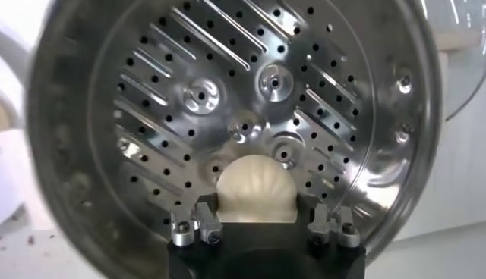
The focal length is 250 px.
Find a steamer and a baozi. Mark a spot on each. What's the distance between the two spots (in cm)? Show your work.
Steamer: pixel (364, 91), depth ~ 25.8 cm
Baozi: pixel (255, 189), depth ~ 21.0 cm
Difference in the image plane ~ 14.8 cm
Depth difference = 25.8 - 21.0 = 4.8 cm
Total distance = sqrt(difference in the image plane**2 + depth difference**2) = sqrt(14.8**2 + 4.8**2) = 15.6 cm
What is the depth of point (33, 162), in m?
0.153
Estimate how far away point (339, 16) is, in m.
0.239
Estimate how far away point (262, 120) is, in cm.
24.9
